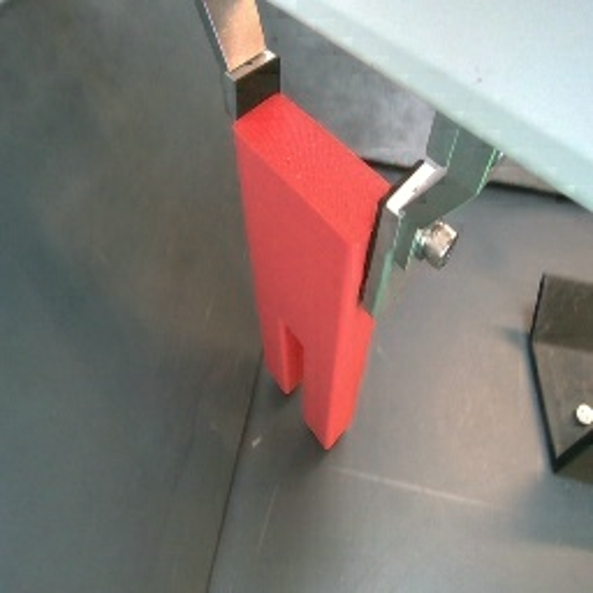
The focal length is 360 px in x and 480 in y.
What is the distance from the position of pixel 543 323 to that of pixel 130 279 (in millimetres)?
296

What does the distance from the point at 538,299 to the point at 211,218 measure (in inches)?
9.98

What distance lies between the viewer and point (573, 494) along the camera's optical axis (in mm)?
234

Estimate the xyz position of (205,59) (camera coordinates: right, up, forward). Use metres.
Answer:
(-0.068, 0.146, 0.292)

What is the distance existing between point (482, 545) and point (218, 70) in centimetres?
32.2

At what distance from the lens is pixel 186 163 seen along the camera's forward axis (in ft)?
0.834

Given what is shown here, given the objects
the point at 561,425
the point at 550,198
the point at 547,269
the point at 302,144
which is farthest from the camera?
the point at 550,198

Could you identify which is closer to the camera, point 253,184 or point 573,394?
point 253,184

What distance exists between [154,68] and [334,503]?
25.1 cm

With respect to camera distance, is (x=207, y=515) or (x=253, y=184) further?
(x=207, y=515)

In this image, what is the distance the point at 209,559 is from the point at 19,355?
12.8 centimetres

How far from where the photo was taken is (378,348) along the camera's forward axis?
0.933ft

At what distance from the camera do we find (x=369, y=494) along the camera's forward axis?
0.763 feet

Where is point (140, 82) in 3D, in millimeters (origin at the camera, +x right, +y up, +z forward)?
(-99, 108, 238)

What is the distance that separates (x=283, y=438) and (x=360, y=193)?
0.524 ft

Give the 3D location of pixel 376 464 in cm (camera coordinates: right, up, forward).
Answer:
(5.8, -8.3, 24.2)

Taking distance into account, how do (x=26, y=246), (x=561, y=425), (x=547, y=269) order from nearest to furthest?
(x=26, y=246) → (x=561, y=425) → (x=547, y=269)

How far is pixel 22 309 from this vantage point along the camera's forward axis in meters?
0.161

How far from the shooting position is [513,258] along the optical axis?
1.093ft

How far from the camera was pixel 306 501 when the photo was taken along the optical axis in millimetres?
230

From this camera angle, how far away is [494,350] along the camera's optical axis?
0.936 ft

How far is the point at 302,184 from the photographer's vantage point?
0.431 feet

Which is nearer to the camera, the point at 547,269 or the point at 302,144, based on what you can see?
the point at 302,144
